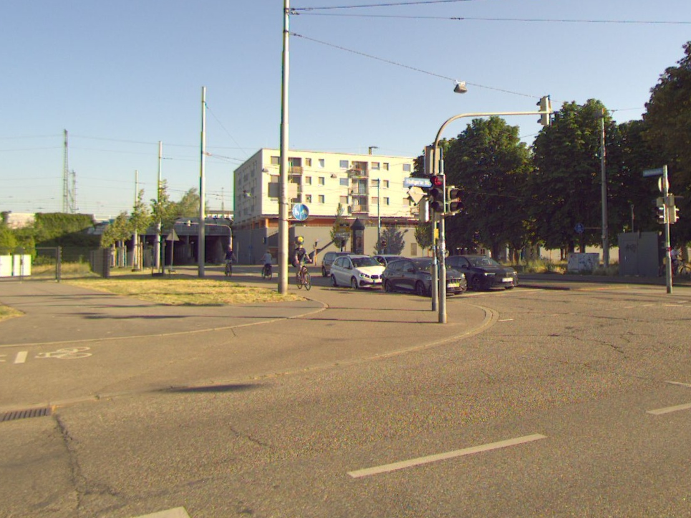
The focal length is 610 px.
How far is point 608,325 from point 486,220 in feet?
149

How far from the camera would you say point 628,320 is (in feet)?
39.2

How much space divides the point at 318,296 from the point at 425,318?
5.99m

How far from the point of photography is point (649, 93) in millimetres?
31388

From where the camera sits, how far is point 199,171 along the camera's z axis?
35.1 metres

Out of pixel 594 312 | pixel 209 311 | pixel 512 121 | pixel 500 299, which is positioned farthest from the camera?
pixel 512 121

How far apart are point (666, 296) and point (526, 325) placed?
7365 mm

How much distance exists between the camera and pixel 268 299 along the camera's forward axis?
58.2 feet

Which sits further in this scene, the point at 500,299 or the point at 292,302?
the point at 500,299

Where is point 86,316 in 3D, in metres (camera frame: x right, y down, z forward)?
(-5.61, 1.18, 14.32)

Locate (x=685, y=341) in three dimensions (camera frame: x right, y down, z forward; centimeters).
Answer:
(524, 124, 905)

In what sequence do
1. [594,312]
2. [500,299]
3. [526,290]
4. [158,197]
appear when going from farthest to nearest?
[158,197] > [526,290] > [500,299] > [594,312]

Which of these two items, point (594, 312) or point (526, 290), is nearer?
point (594, 312)

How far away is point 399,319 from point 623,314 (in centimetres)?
489

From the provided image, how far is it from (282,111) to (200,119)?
15196 millimetres

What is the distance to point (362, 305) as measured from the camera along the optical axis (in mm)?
16071

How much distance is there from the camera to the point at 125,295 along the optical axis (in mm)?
19668

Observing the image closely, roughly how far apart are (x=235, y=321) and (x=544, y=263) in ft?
106

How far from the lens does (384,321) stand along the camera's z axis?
42.5 feet

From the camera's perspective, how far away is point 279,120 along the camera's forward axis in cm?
2126

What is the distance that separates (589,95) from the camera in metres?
48.7

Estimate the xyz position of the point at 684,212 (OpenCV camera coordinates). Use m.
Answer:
(21.26, -2.75, 36.35)

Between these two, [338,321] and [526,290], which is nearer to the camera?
[338,321]
